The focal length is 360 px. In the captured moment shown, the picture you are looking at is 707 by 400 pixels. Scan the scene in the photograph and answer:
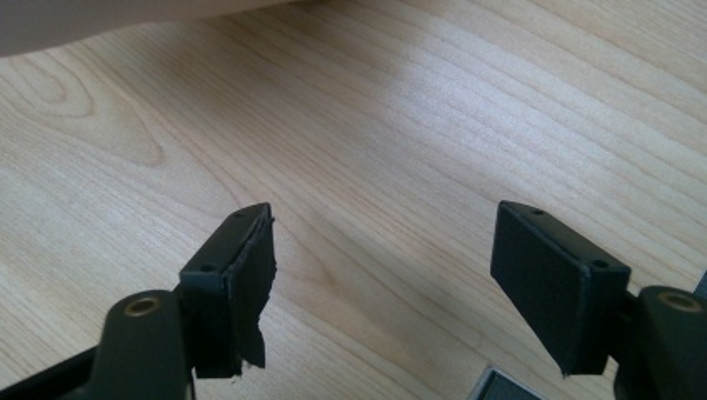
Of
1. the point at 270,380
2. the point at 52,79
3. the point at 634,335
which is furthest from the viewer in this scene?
the point at 52,79

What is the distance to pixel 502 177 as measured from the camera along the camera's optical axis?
5.13 inches

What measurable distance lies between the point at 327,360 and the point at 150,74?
0.129 meters

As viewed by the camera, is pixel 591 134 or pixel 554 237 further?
pixel 591 134

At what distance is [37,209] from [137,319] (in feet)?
0.378

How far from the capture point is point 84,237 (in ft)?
0.444

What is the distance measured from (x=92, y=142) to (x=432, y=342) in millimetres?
149

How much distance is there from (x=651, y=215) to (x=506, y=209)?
0.249ft

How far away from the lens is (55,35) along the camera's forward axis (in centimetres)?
6.3

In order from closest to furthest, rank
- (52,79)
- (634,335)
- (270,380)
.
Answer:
(634,335) → (270,380) → (52,79)

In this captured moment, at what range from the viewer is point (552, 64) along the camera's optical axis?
0.135 meters

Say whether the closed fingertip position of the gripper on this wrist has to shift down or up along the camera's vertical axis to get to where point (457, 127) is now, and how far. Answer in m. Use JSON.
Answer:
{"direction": "up", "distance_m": 0.035}

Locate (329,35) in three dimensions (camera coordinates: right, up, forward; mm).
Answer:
(-9, 65, 142)

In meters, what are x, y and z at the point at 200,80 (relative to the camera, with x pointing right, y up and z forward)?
(-0.060, 0.047, 0.142)

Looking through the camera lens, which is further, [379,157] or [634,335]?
[379,157]

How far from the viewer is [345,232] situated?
13.1 cm

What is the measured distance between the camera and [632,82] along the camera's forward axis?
132 millimetres

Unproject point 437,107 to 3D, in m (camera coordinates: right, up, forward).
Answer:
(0.032, 0.035, 0.135)

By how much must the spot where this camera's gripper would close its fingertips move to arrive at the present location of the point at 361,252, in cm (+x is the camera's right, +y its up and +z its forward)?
(-0.6, -1.0, 1.7)

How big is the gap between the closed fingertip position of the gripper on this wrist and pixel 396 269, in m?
0.023

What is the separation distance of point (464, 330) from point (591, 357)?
0.188ft

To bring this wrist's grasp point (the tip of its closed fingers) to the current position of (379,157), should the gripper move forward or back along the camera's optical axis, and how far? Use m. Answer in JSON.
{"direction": "forward", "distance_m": 0.021}

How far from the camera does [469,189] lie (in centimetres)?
13.0

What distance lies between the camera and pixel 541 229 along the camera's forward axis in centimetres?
7.8

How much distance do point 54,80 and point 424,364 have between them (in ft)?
0.592

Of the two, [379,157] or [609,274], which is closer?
[609,274]

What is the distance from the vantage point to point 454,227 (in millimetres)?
129
